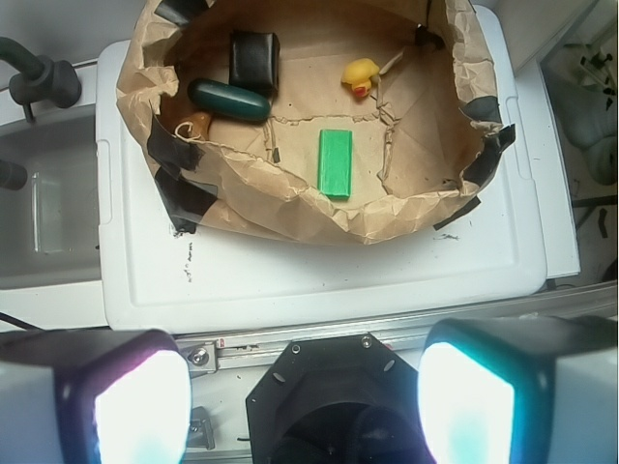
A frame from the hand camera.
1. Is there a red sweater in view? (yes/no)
no
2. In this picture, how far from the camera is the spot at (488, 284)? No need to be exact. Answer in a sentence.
In camera coordinates, the spot at (488, 284) has a depth of 29 cm.
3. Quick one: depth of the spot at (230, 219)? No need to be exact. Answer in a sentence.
The camera sees the spot at (230, 219) at a depth of 25 cm.
